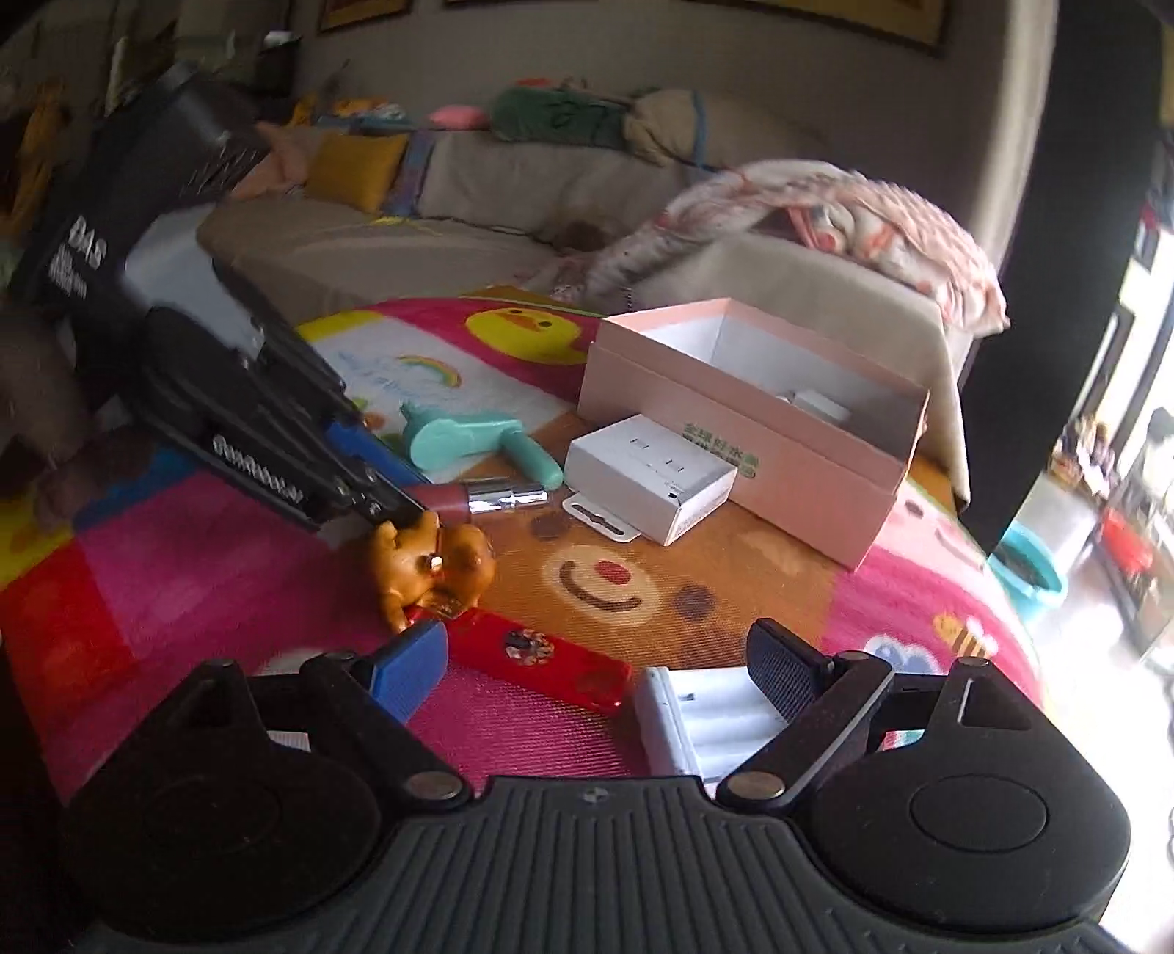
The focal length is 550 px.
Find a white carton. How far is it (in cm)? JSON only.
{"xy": [658, 481], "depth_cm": 25.9}
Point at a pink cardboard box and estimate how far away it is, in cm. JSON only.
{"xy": [719, 372], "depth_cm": 28.2}
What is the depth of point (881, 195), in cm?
43.3
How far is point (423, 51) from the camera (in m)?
1.389
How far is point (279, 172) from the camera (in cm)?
149.2
